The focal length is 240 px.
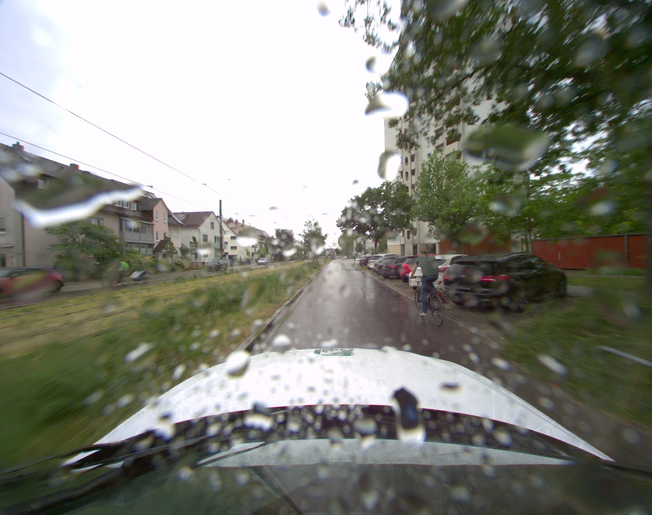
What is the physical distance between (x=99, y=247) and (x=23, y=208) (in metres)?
5.56

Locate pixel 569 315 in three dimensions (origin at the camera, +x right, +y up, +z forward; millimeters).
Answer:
(3968, -976, 4058)

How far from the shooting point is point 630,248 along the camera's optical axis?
14.8 metres

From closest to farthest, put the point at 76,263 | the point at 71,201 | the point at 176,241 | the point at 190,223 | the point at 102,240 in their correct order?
the point at 76,263 → the point at 102,240 → the point at 71,201 → the point at 176,241 → the point at 190,223

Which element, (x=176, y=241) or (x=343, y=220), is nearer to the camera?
(x=343, y=220)

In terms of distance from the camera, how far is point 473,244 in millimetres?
23236

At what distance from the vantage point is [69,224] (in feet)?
67.5

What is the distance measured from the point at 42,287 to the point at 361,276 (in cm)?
1806

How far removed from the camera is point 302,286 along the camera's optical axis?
11503 millimetres

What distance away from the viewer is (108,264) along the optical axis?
21504 mm

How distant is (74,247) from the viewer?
767 inches

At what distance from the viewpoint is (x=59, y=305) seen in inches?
355

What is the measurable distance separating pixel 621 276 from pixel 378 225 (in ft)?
65.9

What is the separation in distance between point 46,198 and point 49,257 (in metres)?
4.97

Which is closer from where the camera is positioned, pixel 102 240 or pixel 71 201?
pixel 102 240

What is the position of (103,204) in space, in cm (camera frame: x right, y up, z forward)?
(-2434, 542, 2614)

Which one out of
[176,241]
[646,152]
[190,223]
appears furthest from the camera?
[190,223]

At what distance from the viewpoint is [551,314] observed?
14.0ft

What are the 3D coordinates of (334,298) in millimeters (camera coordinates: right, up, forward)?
(161, -1532, 8921)

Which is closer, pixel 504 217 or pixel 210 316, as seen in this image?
pixel 210 316

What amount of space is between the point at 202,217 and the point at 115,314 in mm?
45347

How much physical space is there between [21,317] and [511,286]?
541 inches

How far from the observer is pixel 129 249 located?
26.3 m
